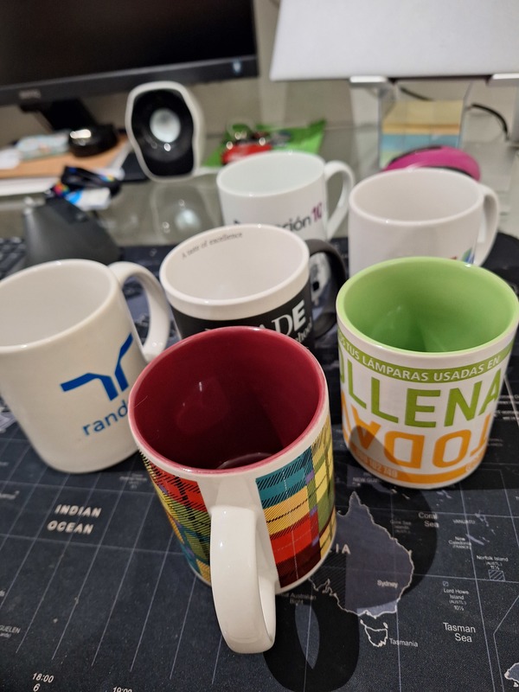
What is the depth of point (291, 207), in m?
0.359
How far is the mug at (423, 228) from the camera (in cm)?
34.2
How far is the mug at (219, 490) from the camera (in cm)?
21.1
